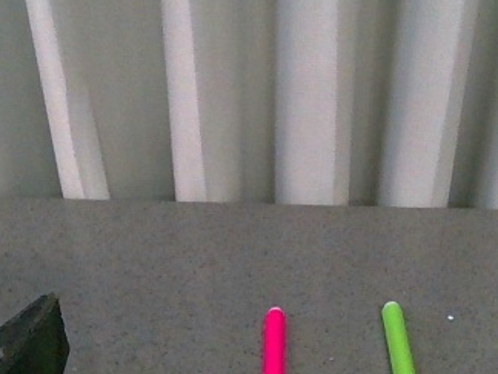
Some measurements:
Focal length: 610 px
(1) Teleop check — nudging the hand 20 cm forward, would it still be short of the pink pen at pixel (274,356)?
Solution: yes
